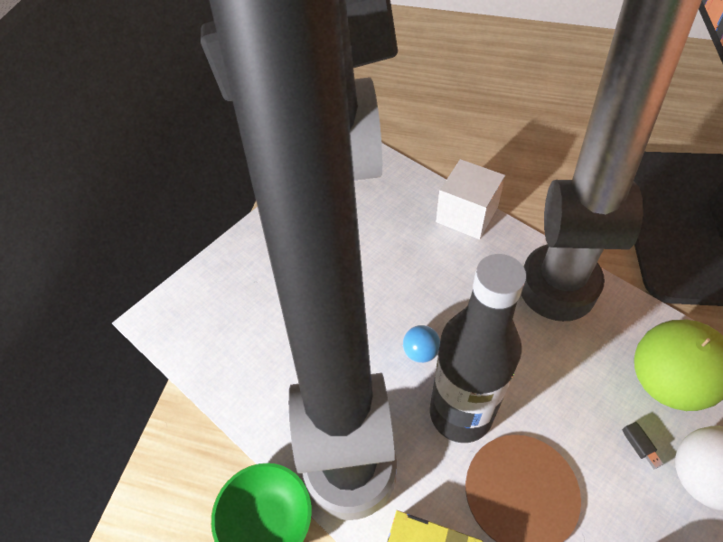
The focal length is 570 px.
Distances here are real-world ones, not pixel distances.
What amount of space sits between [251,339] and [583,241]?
33.6cm

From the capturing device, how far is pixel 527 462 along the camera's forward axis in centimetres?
50.8

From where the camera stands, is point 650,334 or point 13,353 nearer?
point 650,334

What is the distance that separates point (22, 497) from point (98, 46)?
489 millimetres

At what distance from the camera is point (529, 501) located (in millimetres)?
489

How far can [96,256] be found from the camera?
2.173 feet

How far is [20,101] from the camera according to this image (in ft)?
1.69

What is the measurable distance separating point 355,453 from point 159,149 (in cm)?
52.9

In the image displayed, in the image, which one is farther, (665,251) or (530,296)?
(665,251)

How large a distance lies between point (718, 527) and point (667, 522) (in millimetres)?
40

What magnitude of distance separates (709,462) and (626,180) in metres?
0.23

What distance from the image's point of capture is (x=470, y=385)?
1.380 ft

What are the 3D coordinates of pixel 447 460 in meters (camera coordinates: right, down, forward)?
(0.078, 0.171, 0.516)

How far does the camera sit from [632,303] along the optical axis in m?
0.60

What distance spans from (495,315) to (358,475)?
0.17m

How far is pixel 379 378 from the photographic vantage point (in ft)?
1.31

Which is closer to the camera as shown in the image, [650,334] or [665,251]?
[650,334]

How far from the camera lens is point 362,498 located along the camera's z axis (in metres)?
0.47

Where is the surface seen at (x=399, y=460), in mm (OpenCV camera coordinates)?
(35, 171, 517)

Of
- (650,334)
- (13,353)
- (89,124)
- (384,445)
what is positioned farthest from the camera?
(89,124)

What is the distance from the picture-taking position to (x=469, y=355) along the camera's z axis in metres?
0.40

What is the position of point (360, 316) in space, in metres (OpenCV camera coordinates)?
(-0.001, 0.025, 0.315)

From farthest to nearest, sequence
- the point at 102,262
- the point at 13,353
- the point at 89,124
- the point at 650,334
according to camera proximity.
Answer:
the point at 102,262
the point at 89,124
the point at 13,353
the point at 650,334
